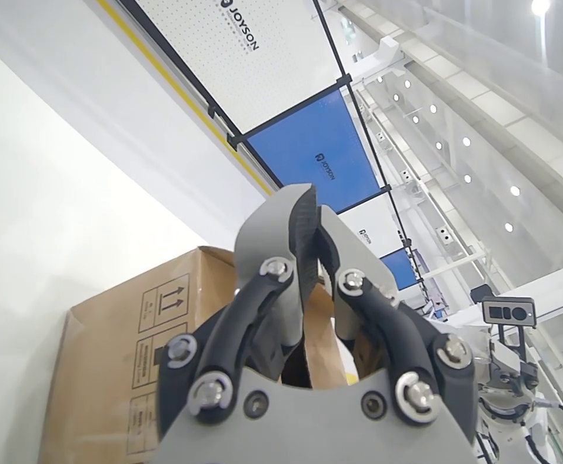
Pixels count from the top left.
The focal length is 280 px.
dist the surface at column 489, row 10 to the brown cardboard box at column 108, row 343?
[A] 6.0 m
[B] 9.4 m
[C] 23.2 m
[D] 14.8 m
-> B
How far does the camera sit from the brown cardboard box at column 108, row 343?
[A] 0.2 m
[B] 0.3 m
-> A
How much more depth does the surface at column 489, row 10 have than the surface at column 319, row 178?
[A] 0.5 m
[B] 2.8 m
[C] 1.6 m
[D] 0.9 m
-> B
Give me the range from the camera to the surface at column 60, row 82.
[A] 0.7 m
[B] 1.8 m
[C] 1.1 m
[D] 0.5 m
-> C
